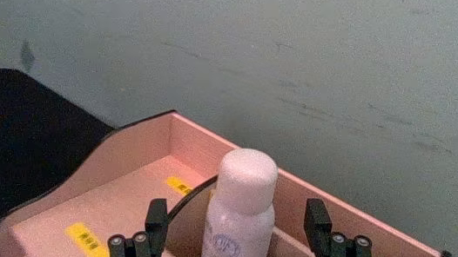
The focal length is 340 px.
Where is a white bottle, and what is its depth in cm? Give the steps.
Pixel: (240, 218)
Edge pixels: (206, 212), (274, 220)
Span in the image = √((274 − 206)² + (220 − 212)²) = 68 px
Physical span ≈ 4.3 cm
Depth = focal length × physical span / span in the image = 340 × 4.3 / 68 = 21.5 cm
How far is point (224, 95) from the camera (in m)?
0.43
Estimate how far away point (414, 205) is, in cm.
32.4
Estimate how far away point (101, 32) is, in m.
0.56
